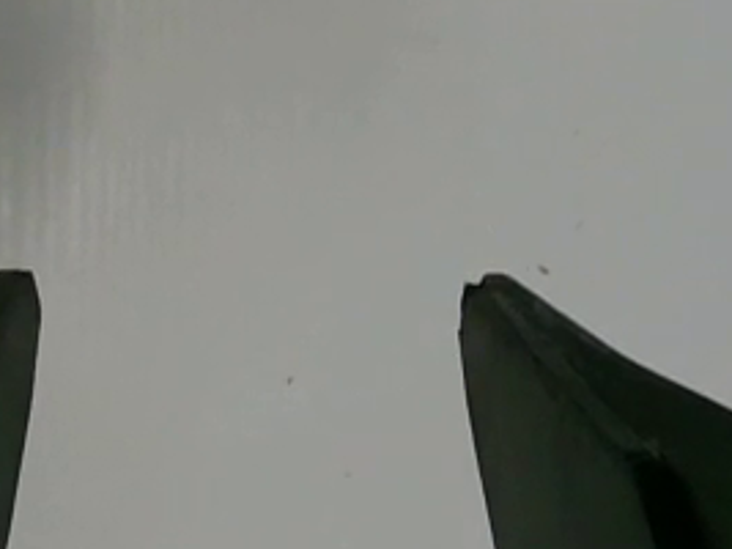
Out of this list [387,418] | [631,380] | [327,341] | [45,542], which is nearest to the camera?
[631,380]

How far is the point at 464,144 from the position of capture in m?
0.299

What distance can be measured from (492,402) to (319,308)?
6.13 inches

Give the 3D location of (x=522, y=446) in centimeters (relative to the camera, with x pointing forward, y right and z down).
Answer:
(12.1, 1.7, 1.8)

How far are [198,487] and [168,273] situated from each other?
6.2cm

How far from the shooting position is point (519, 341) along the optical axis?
0.392 feet

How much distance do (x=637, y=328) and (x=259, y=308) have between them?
15.9 cm

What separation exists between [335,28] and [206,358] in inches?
3.43

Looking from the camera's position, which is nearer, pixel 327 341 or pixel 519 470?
pixel 519 470

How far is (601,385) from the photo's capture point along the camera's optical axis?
104 mm

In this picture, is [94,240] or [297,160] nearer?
[94,240]

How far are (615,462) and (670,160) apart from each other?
11.28 inches

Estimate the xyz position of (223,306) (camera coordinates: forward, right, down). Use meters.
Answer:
(0.268, -0.035, 0.008)

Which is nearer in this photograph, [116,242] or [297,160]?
[116,242]

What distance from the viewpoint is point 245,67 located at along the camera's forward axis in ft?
0.810

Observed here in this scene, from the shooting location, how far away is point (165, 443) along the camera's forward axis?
271 mm

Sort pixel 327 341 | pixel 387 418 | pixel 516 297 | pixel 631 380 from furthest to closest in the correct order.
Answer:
pixel 387 418 → pixel 327 341 → pixel 516 297 → pixel 631 380

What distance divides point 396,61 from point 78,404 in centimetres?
11.5

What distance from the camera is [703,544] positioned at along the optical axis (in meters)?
0.075

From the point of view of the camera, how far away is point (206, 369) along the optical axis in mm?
271

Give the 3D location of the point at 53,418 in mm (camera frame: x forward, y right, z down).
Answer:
(248, -72, 33)

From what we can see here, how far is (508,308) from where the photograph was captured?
0.128 metres

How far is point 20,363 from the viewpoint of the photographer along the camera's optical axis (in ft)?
0.450
